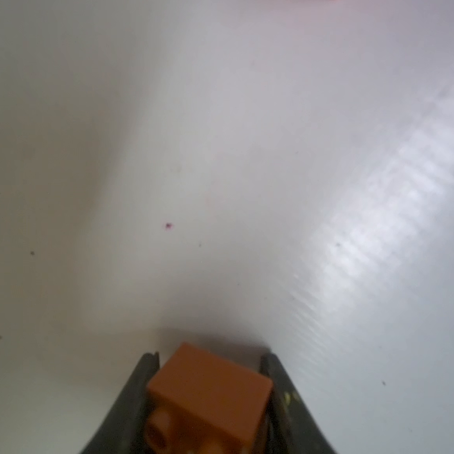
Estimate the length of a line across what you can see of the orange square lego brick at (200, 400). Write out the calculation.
Real size ≈ 3.1 cm
Edge pixels: (149, 397), (266, 404)
Size in pixels = sqrt((266 - 149)^2 + (404 - 397)^2) = 117 px
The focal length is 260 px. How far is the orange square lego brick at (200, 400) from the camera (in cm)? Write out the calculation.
Depth = focal length * real size / size in pixels = 260 * 3.1 / 117 = 6.9 cm
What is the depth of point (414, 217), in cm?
7.3
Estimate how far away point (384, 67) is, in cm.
6.4
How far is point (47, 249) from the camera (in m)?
0.093
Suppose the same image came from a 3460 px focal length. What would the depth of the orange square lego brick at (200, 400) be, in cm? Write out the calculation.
Depth = focal length * real size / size in pixels = 3460 * 3.1 / 117 = 91.7 cm
